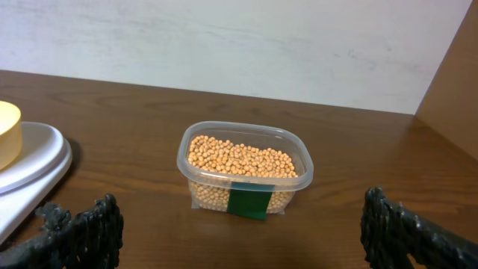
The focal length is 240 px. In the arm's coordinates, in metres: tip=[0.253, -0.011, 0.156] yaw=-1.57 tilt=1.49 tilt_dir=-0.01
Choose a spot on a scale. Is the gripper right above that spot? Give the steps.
Scale: at (30, 175)
Going straight down, the gripper lands: below the image
Offset right in the image ≈ -0.218 m
Offset up in the image ≈ 0.143 m
Image right, in the arm's axes = (cos(yaw), sin(yaw)) = (cos(-1.57), sin(-1.57)) = (0.001, -1.000)
Image up, in the arm's axes = (-sin(yaw), cos(yaw)) = (1.000, 0.001)
Move = offset right * image right + offset up * image up = -0.218 * (0.001, -1.000) + 0.143 * (1.000, 0.001) = (0.143, 0.218) m
New position = tip + move = (0.253, -0.011) + (0.143, 0.218) = (0.396, 0.207) m
Length of the move = sqrt(0.143^2 + 0.218^2) = 0.261 m
Lined up (within 0.02 m)? 0.261 >= 0.02, so no
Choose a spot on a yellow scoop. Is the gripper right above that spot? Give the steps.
Yellow scoop: at (10, 115)
Going straight down, the gripper lands: below the image
Offset right in the image ≈ -0.252 m
Offset up in the image ≈ 0.181 m
Image right, in the arm's axes = (cos(yaw), sin(yaw)) = (cos(-1.57), sin(-1.57)) = (0.001, -1.000)
Image up, in the arm's axes = (-sin(yaw), cos(yaw)) = (1.000, 0.001)
Move = offset right * image right + offset up * image up = -0.252 * (0.001, -1.000) + 0.181 * (1.000, 0.001) = (0.181, 0.252) m
New position = tip + move = (0.253, -0.011) + (0.181, 0.252) = (0.434, 0.241) m
Length of the move = sqrt(0.181^2 + 0.252^2) = 0.310 m
Lined up (within 0.02 m)? 0.310 >= 0.02, so no
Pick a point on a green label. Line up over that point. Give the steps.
Green label: at (248, 204)
Going straight down, the gripper lands: below the image
Offset right in the image ≈ 0.027 m
Offset up in the image ≈ 0.136 m
Image right, in the arm's axes = (cos(yaw), sin(yaw)) = (cos(-1.57), sin(-1.57)) = (0.001, -1.000)
Image up, in the arm's axes = (-sin(yaw), cos(yaw)) = (1.000, 0.001)
Move = offset right * image right + offset up * image up = 0.027 * (0.001, -1.000) + 0.136 * (1.000, 0.001) = (0.136, -0.027) m
New position = tip + move = (0.253, -0.011) + (0.136, -0.027) = (0.389, -0.038) m
Length of the move = sqrt(0.136^2 + (-0.027)^2) = 0.139 m
Already lined up (within 0.02 m)? 0.139 >= 0.02, so no
